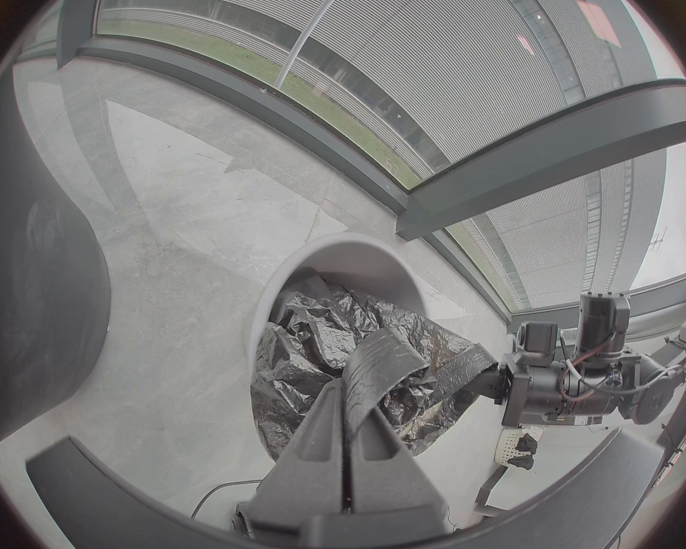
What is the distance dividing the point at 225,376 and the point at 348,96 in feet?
2.249

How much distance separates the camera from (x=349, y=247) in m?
0.205

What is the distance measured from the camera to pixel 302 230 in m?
0.445

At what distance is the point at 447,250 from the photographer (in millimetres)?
765

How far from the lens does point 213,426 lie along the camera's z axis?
25.3 cm

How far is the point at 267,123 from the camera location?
0.440m

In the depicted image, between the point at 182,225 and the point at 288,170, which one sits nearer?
the point at 182,225

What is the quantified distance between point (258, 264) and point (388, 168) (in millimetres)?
507

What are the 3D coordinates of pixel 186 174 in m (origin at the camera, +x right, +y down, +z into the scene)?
(-0.314, -0.202, 0.312)

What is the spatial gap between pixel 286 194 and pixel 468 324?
949 millimetres

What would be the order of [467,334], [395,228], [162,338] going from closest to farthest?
[162,338], [395,228], [467,334]

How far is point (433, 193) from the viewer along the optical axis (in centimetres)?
55.7

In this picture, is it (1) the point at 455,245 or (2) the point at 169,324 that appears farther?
(1) the point at 455,245

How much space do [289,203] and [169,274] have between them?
288 millimetres

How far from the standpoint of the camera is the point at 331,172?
538 mm

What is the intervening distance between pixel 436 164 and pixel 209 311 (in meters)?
0.692

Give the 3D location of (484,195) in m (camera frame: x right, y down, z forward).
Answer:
(0.349, -0.196, 0.411)

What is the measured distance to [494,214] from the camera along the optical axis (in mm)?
611

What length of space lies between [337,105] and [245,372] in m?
0.667

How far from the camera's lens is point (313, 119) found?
0.481 m

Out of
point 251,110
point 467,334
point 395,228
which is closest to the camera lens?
point 251,110

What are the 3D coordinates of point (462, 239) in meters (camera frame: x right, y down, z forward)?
(0.525, -0.156, 0.794)

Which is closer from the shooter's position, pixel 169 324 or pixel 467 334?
pixel 169 324
